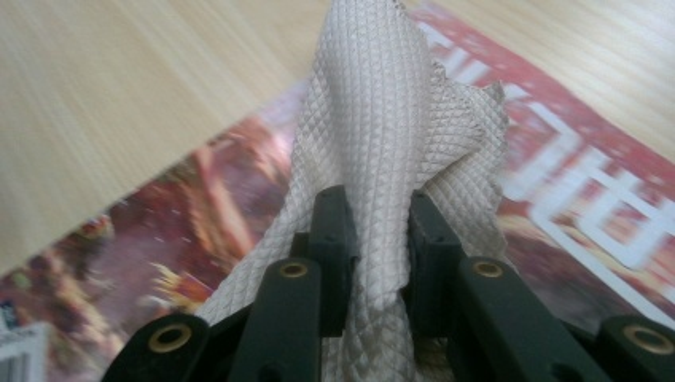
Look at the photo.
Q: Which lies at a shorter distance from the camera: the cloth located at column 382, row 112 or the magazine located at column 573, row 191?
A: the cloth
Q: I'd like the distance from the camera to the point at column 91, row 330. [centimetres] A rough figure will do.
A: approximately 10 cm
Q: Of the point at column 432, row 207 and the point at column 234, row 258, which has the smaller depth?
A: the point at column 432, row 207
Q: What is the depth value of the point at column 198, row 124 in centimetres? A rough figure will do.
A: approximately 14 cm
